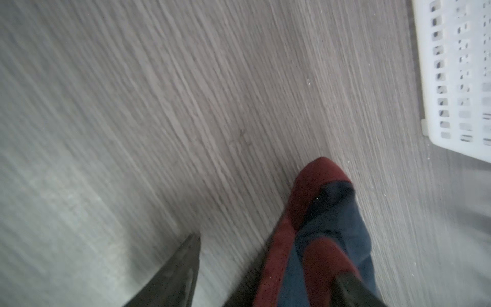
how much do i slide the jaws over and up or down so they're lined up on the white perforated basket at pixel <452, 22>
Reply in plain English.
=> To center the white perforated basket at pixel <452, 22> on the tool axis, the gripper moves 16.2 cm to the right and 11.0 cm up.
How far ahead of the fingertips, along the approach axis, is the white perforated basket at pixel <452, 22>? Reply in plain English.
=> Projected onto the approach axis, the distance from the fingertips to the white perforated basket at pixel <452, 22> comes to 9.8 cm.
